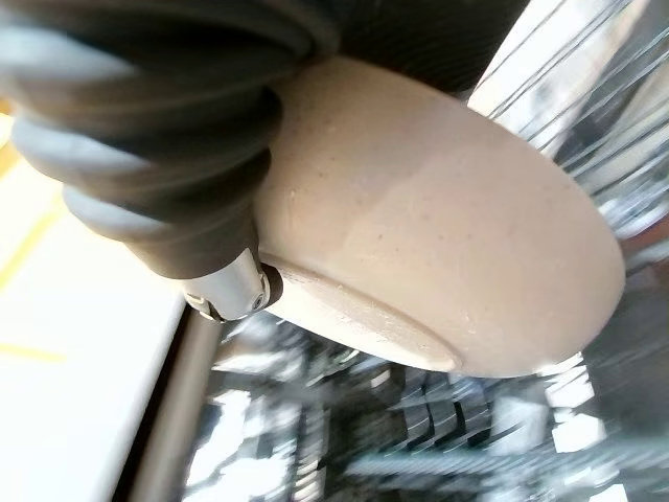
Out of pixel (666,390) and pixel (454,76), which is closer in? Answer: Pixel (454,76)
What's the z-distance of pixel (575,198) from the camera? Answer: Approx. 8.0 centimetres
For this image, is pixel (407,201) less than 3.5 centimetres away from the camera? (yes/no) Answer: No
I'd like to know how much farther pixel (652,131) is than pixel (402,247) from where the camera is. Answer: Approx. 12.7 centimetres
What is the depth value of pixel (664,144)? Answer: Approx. 20.0 centimetres
